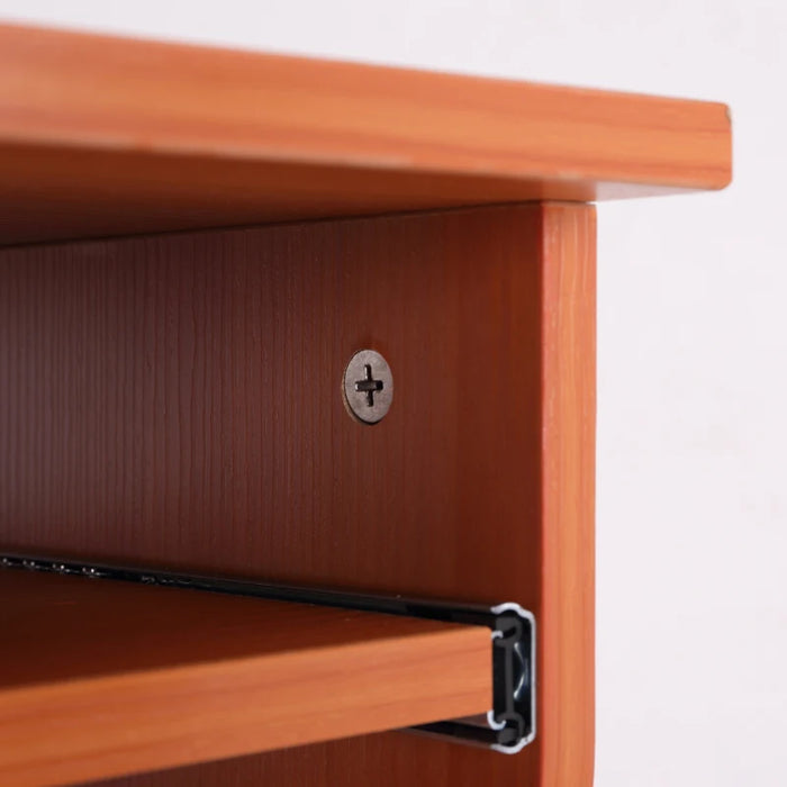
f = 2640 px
**What is the length of the screw at its widest or tallest, whichever is longer? [cm]**
1.5

**camera to the screw distance pls
[cm]**
54.1

